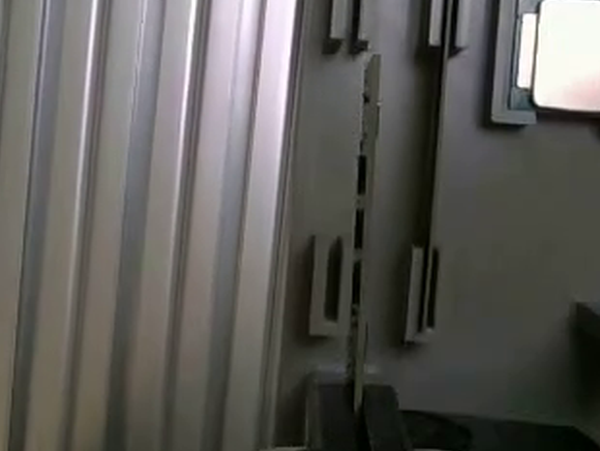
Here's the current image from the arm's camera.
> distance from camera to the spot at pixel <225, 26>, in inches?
12.0 in
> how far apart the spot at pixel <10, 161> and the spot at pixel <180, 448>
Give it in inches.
5.4 in
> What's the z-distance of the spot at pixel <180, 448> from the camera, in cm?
31.8 cm
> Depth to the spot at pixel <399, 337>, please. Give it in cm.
30.8 cm
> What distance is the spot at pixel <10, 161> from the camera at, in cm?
30.6 cm
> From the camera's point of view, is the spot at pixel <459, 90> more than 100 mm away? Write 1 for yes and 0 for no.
1
